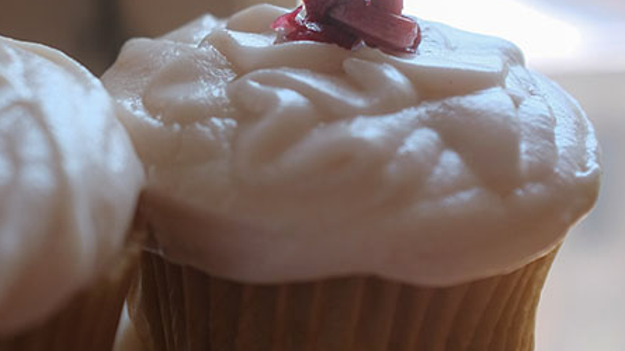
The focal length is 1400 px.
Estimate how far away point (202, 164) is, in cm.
20.5
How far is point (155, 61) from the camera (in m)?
0.227
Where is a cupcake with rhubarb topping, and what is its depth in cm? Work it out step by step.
Pixel: (347, 197)
Opposite edges: (149, 184), (587, 209)
Size in pixels = √((587 - 149)² + (209 - 184)²) = 439 px
Real size ≈ 6.6 cm
Distance = focal length · real size / size in pixels = 1400 · 6.6 / 439 = 21.0 cm
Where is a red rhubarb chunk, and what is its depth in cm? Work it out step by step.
Pixel: (378, 27)
Opposite edges: (332, 10), (419, 41)
Size in pixels = √((419 - 332)² + (41 - 10)²) = 92 px
Real size ≈ 1.5 cm
Distance = focal length · real size / size in pixels = 1400 · 1.5 / 92 = 22.8 cm
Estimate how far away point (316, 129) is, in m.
0.206
